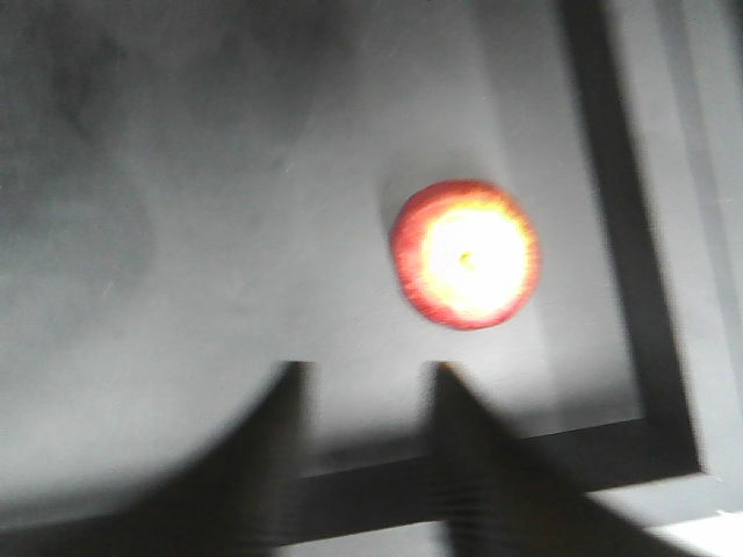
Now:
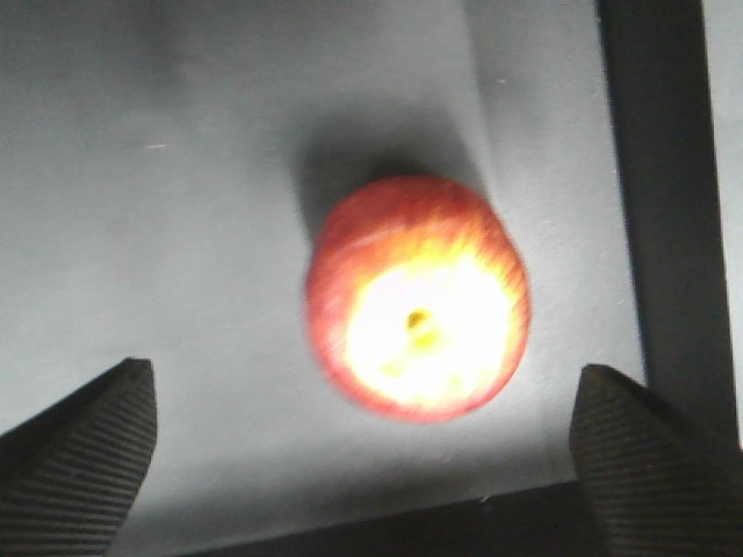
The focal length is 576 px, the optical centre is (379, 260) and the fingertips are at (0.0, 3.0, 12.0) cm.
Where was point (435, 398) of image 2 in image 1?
[479, 310]
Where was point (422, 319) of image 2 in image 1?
[468, 257]
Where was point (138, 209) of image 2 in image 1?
[273, 210]
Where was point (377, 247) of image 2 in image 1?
[441, 206]
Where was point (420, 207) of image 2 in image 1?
[467, 186]
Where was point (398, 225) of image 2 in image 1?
[453, 195]
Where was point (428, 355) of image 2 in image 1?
[474, 277]
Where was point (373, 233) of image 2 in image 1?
[437, 200]
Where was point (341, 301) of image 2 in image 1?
[419, 238]
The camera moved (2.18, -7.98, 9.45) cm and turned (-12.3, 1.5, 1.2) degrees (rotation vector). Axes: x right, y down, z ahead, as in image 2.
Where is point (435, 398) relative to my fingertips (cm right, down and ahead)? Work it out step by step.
Same point in image 1: (479, 310)
Lens distortion: small
With the camera's turn undone = (479, 310) rotated by (12.3, -1.5, -1.2) degrees = (464, 184)
Disparity in y = 184 − 398 = -214 px
Pixels from centre = 184 − 260 = -76 px
Depth = (focal length × move down − pixels from centre × move ahead) ÷ disparity = (576 × (-7.98) − (-76) × 9.45) ÷ (-214) = (-4596.48 − (-718.2)) ÷ (-214) = -3878.28 ÷ (-214) = 18.1 cm
Right of the camera = (x − centre x) × depth ÷ focal length = (435 − 379) × 18.1 ÷ 576 = 1.8 cm
Down from the camera = (y − centre y) × depth ÷ focal length = (398 − 260) × 18.1 ÷ 576 = 4.3 cm
From the fingertips = (right, down, depth) − fingertips = (1.8, 4.3, 18.1) − (0.0, 3.0, 12.0) = (1.8, 1.3, 6.1) cm
Between the fingers? no
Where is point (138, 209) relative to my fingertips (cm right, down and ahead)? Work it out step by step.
Same point in image 1: (273, 210)
Lens distortion: small
With the camera's turn undone = (273, 210) rotated by (12.3, -1.5, -1.2) degrees = (250, 83)
Disparity in y = 83 − 209 = -126 px
Pixels from centre = 83 − 260 = -177 px
Depth = (focal length × move down − pixels from centre × move ahead) ÷ disparity = (576 × (-7.98) − (-177) × 9.45) ÷ (-126) = (-4596.48 − (-1672.65)) ÷ (-126) = -2923.83 ÷ (-126) = 23.2 cm
Right of the camera = (x − centre x) × depth ÷ focal length = (138 − 379) × 23.2 ÷ 576 = -9.7 cm
Down from the camera = (y − centre y) × depth ÷ focal length = (209 − 260) × 23.2 ÷ 576 = -2.1 cm
From the fingertips = (right, down, depth) − fingertips = (-9.7, -2.1, 23.2) − (0.0, 3.0, 12.0) = (-9.7, -5.1, 11.2) cm
Between the fingers? no
